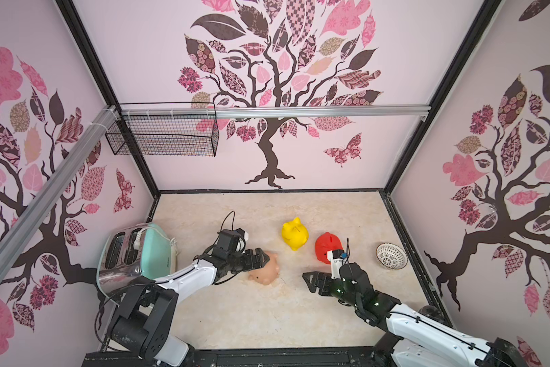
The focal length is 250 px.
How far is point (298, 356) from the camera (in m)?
0.783
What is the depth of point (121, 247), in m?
0.808
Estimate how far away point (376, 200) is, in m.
1.214
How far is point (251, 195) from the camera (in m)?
1.233
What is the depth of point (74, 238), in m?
0.741
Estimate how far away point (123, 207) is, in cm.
99.8
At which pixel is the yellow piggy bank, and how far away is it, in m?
(293, 232), 0.969 m
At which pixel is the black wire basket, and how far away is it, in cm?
(154, 136), 123.3 cm
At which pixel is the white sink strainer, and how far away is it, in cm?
(392, 256), 97.7 cm
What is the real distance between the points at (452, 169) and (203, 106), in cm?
94.3
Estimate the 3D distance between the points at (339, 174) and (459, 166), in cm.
48.4
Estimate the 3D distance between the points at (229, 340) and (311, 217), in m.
0.616
